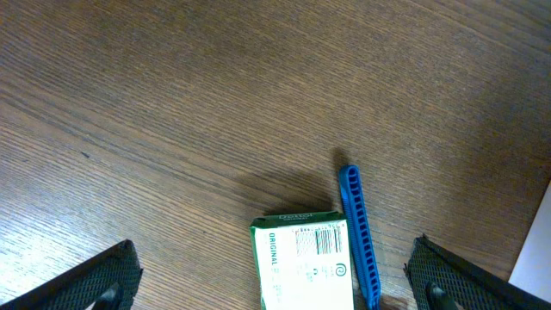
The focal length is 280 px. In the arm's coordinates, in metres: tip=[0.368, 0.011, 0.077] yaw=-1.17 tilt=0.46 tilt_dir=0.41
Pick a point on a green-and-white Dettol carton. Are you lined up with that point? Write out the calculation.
Green-and-white Dettol carton: pixel (301, 250)
Where the gripper would land: (275, 207)
Offset right in the picture ≈ 0.015 m
Offset up in the picture ≈ -0.018 m
Picture right, in the arm's axes = (cos(yaw), sin(yaw)) = (cos(-1.17), sin(-1.17)) = (0.390, -0.921)
Picture up, in the arm's axes = (-sin(yaw), cos(yaw)) = (0.921, 0.390)
Move = offset right × picture right + offset up × picture up = 0.015 × (0.390, -0.921) + (-0.018) × (0.921, 0.390) = (-0.011, -0.021) m
Goal = tip + move = (0.368, 0.011) + (-0.011, -0.021) = (0.357, -0.010) m
Length of the move = √((-0.011)² + (-0.021)²) = 0.024 m
Lined up (within 0.02 m)? 0.024 ≥ 0.02, so no
